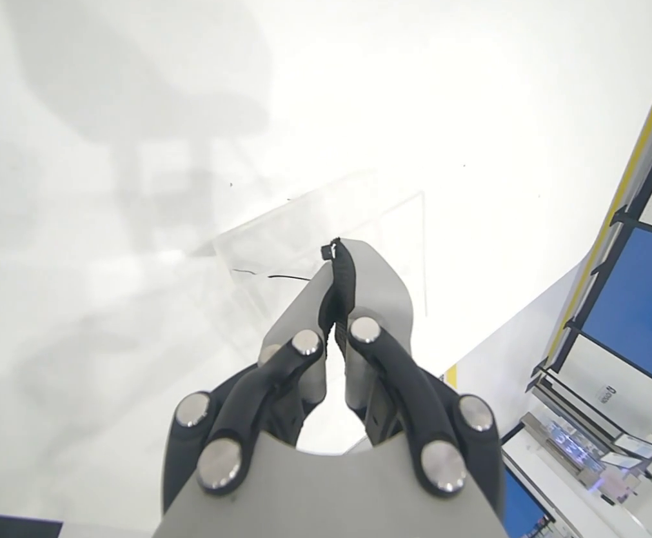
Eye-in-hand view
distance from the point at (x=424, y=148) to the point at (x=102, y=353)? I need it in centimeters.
20.1 cm
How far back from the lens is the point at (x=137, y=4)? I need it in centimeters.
9.1 cm
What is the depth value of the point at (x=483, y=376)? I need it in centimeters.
248.3 cm
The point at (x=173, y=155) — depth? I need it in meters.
0.115 m
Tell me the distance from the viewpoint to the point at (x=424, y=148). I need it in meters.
0.169 m
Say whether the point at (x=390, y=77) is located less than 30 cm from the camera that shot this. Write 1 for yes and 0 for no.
1
